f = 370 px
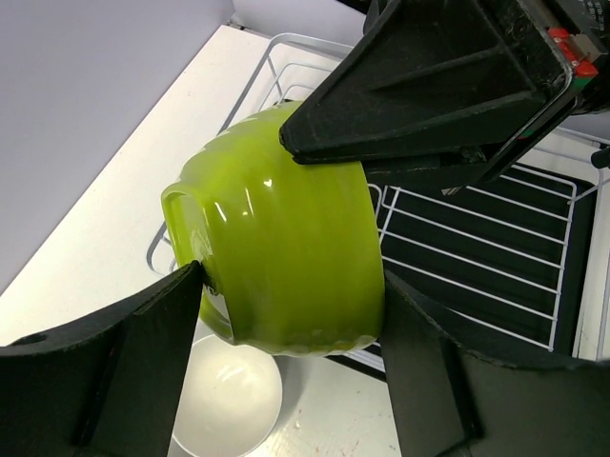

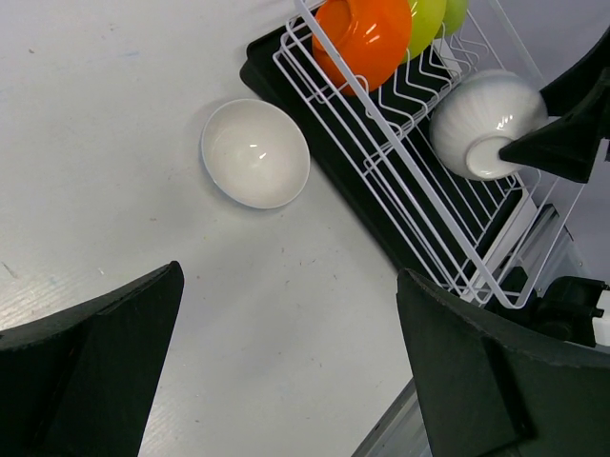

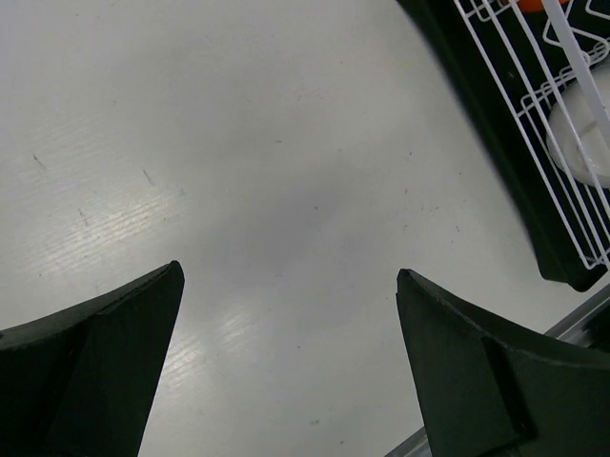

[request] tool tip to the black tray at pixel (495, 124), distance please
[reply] Approximately 330 millimetres
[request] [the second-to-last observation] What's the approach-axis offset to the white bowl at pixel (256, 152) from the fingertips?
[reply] Approximately 261 millimetres
